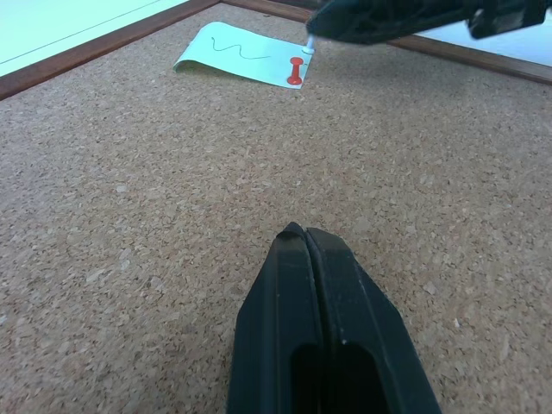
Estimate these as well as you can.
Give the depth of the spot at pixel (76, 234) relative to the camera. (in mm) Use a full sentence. The spot at pixel (76, 234) sits 111 mm from the camera.
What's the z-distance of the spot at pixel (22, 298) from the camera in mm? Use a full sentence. The spot at pixel (22, 298) appears at a camera distance of 96 mm.
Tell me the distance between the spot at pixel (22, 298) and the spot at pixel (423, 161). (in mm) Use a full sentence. The spot at pixel (22, 298) and the spot at pixel (423, 161) are 146 mm apart.
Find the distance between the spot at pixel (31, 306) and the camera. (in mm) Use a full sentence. From the viewpoint of this photo, the spot at pixel (31, 306) is 95 mm away.
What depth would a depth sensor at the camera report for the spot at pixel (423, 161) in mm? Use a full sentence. From where the picture was taken, the spot at pixel (423, 161) is about 137 mm away.
